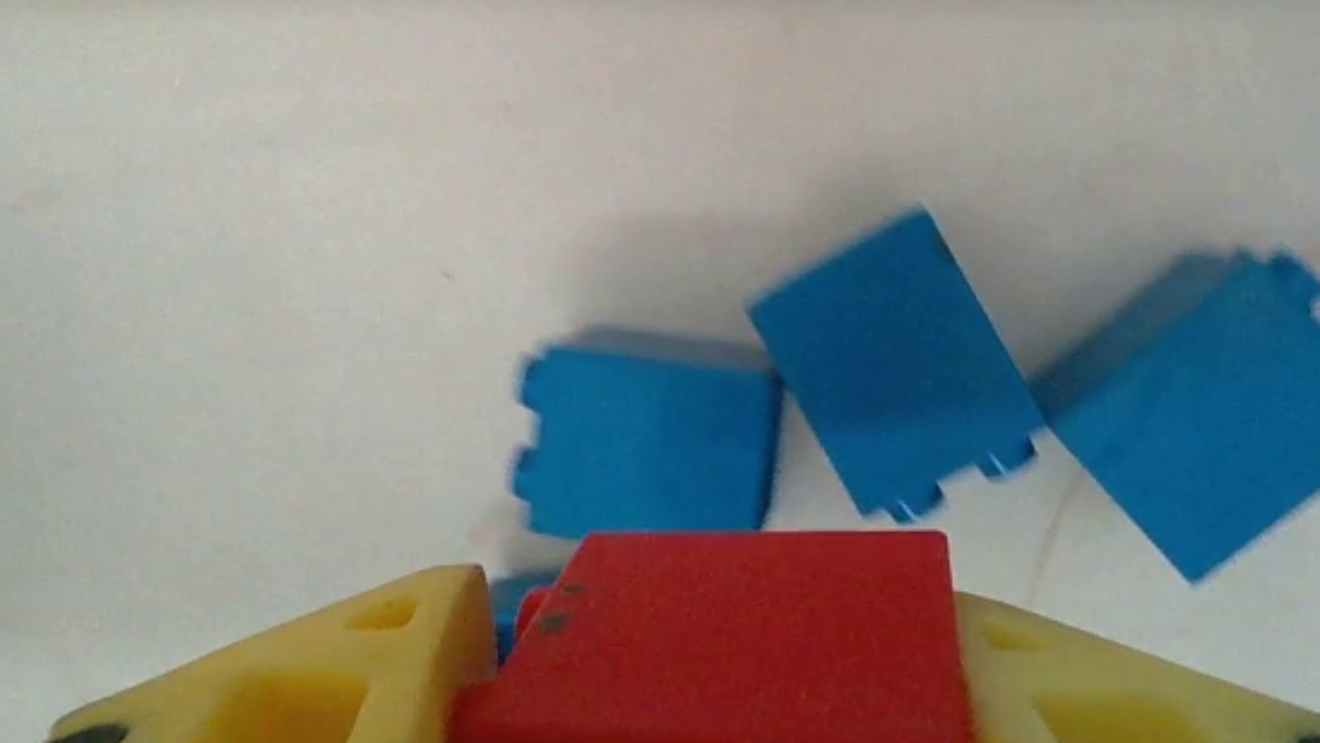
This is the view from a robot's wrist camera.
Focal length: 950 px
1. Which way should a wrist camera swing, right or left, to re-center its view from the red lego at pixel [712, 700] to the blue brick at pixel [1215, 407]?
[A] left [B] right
[B]
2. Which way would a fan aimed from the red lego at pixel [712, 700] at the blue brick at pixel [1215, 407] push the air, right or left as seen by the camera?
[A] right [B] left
[A]
